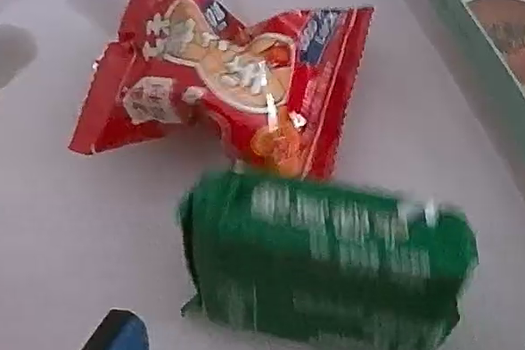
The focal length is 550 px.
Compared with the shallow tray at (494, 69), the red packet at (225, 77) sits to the left in the photo.
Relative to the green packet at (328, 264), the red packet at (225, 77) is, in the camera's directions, 2.8 cm left, 4.9 cm up and 1.4 cm forward.
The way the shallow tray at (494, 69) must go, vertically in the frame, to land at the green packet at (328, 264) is down.
